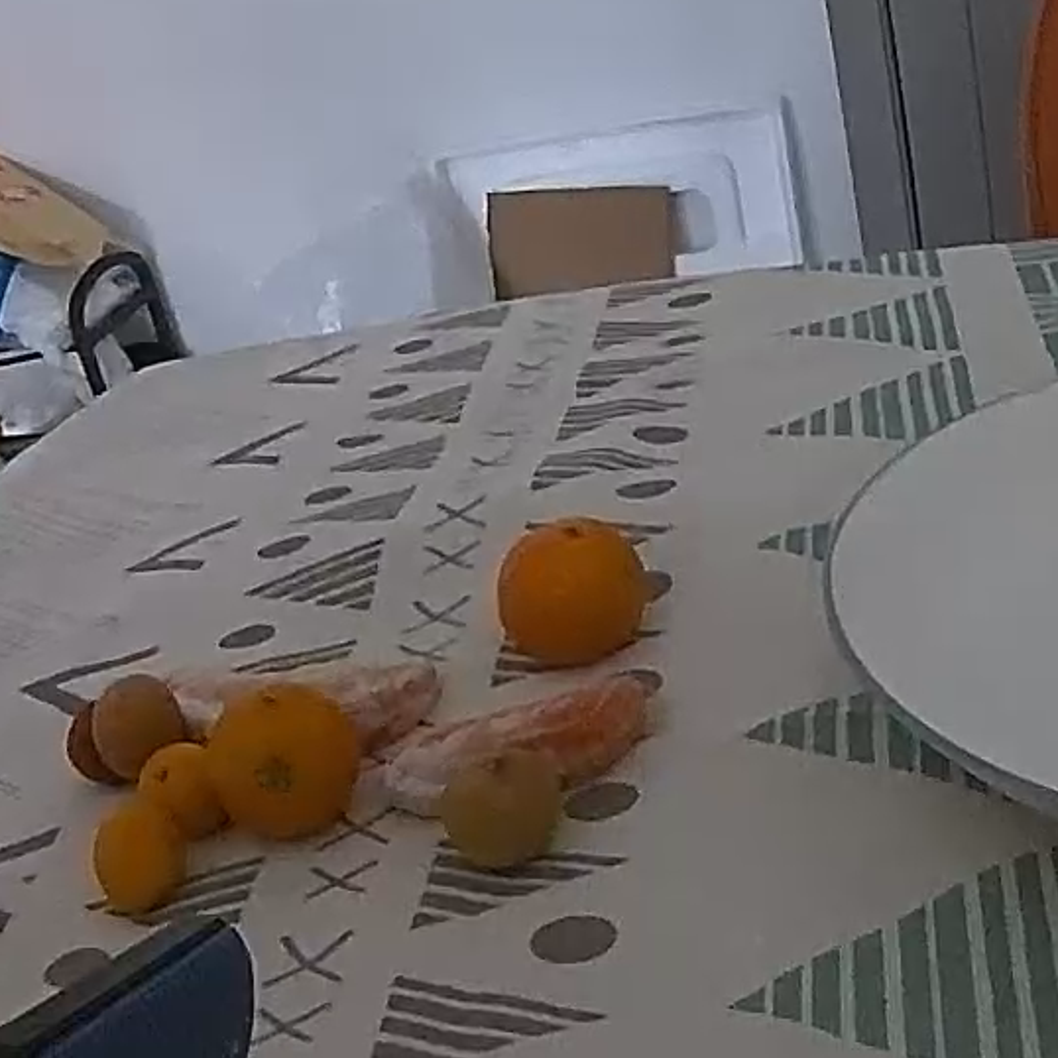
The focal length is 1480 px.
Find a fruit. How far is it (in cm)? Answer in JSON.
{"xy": [286, 758], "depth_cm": 34.9}
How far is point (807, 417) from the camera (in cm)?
51.2
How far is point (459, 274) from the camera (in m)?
1.839
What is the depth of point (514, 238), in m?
1.888
